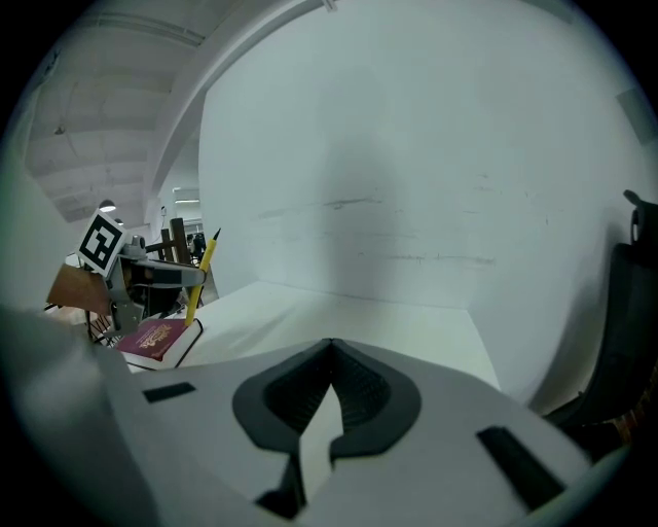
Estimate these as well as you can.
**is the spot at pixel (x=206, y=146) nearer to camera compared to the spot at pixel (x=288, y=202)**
Nope

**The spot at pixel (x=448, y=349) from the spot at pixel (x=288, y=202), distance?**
Approx. 60.2 centimetres

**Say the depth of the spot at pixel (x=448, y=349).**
Approx. 23.9 centimetres

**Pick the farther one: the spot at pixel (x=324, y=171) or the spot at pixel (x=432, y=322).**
The spot at pixel (x=324, y=171)

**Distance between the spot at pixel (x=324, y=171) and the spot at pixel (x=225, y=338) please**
Approx. 52.7 centimetres

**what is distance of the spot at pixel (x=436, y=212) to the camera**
Approx. 32.5 centimetres

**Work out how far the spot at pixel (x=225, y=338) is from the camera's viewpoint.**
Approx. 31.8 centimetres

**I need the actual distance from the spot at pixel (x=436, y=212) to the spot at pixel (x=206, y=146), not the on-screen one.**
Approx. 127.1 centimetres

